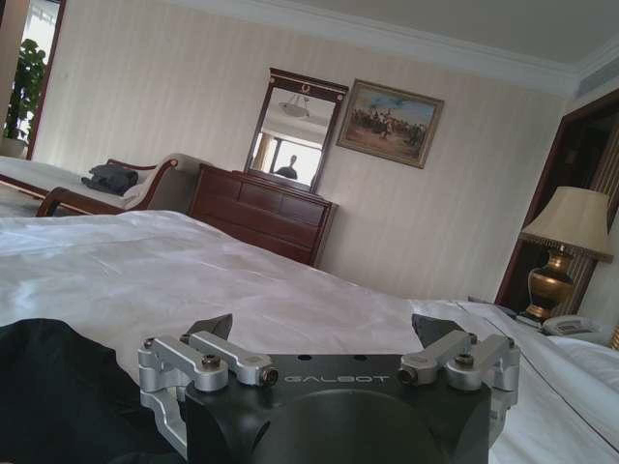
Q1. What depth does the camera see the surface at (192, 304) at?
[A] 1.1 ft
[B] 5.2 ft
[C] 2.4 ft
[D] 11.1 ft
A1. C

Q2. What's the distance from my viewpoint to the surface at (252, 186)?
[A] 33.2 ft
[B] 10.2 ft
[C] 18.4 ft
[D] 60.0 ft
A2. B

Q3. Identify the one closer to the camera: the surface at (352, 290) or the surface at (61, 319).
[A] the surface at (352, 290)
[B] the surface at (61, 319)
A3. B

